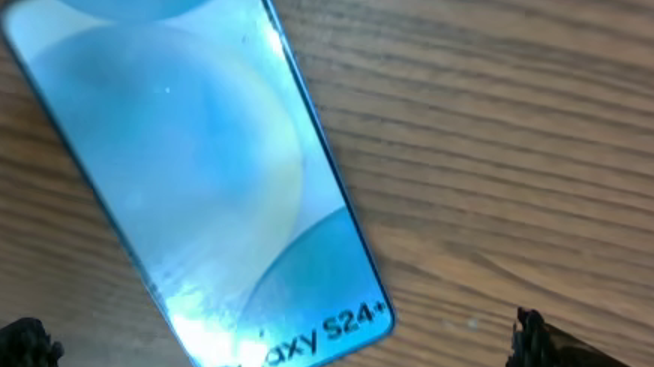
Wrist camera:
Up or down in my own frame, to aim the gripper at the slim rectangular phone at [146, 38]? up
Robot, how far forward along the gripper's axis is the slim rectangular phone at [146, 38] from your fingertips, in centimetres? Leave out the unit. 7.6
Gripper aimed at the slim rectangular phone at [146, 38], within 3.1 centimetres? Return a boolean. False
